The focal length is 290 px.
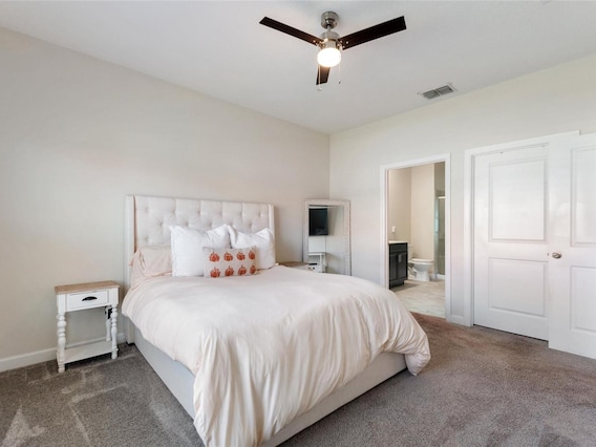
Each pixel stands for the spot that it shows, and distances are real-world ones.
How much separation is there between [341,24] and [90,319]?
3453 millimetres

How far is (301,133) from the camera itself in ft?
15.5

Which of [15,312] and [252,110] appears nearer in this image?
[15,312]

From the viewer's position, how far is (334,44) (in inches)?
84.3

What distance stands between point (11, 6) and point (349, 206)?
13.7 feet

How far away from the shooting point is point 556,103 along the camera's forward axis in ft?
9.49

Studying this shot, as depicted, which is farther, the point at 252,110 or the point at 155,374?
the point at 252,110

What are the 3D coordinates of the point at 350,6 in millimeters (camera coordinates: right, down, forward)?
(392, -1585, 2144)

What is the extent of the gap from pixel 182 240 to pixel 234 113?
1.94m

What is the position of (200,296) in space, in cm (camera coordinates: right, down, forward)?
(-63, 48, 195)

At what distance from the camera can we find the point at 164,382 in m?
2.21

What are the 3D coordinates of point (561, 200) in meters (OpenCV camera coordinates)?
(2.58, -0.22, 2.81)

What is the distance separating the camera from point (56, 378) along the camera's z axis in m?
2.36

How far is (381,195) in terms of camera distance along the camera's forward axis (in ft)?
14.5

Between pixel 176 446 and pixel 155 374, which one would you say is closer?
pixel 176 446

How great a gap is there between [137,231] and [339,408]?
2.47m

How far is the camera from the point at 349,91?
137 inches

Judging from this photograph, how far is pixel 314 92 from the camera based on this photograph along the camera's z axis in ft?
11.6

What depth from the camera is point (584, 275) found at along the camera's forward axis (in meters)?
2.69

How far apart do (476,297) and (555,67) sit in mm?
2564

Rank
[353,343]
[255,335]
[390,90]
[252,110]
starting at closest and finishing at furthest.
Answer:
[255,335]
[353,343]
[390,90]
[252,110]

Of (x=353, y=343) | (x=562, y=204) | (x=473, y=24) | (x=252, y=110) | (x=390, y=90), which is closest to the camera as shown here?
(x=353, y=343)

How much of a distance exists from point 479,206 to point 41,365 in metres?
4.65
